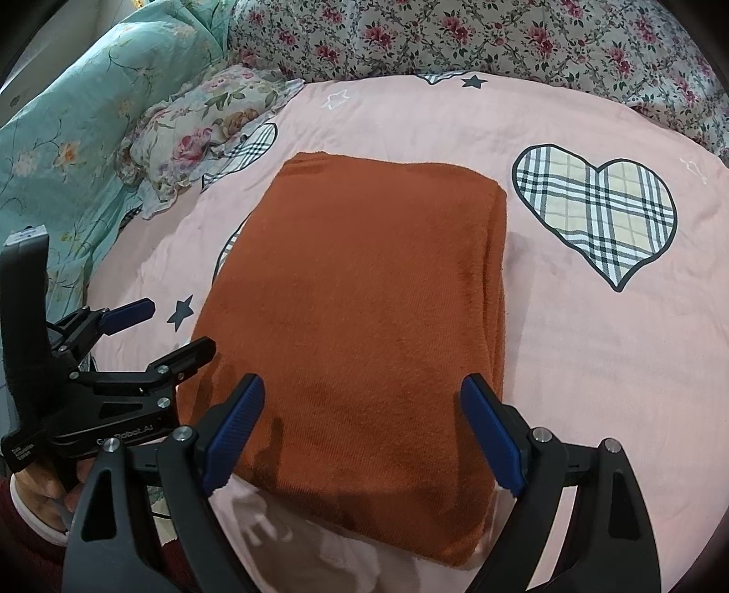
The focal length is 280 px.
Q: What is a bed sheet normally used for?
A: It is used to cover a mattress so there is a clean, comfortable surface to lie on.
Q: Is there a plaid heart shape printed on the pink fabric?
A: Yes, there is.
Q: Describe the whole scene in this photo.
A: A folded rust-orange cloth lies on a pink sheet decorated with plaid hearts and dark stars. Floral fabrics in pink, white and turquoise surround the sheet. Black gripper fingers with blue pads reach in from the bottom, and another black gripper device is held by a hand on the left.
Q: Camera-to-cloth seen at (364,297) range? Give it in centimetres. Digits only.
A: 16.2
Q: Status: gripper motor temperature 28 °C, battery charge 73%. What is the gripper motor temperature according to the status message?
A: 28 °C
